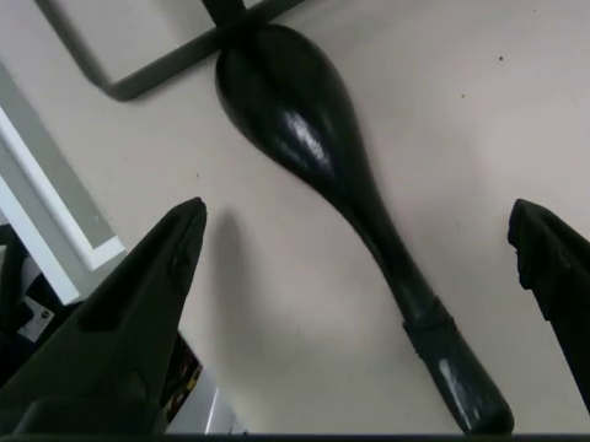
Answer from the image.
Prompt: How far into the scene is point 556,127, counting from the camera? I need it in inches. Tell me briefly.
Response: The range from the camera to point 556,127 is 4.5 in.

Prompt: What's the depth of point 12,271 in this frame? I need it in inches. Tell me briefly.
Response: Point 12,271 has a depth from the camera of 27.1 in.

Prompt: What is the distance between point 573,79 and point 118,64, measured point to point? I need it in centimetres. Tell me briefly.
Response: A straight line from point 573,79 to point 118,64 would be 14.6 cm long.

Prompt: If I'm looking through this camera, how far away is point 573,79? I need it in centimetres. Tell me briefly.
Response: From the viewpoint of this photo, point 573,79 is 11.3 cm away.

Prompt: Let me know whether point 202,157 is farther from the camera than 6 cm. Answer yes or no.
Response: Yes.

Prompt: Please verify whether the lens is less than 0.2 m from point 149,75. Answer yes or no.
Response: Yes.

